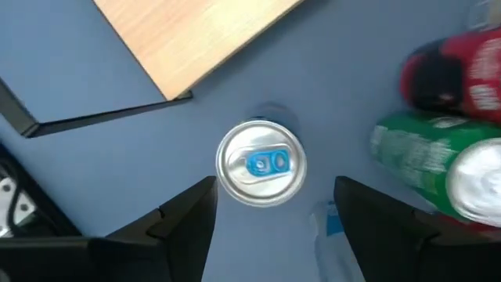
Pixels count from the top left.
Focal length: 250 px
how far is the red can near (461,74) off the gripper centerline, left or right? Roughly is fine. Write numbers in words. Right twelve centimetres.
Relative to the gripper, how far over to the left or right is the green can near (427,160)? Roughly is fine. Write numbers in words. Right ten centimetres.
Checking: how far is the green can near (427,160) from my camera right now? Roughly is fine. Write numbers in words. Sixteen centimetres.
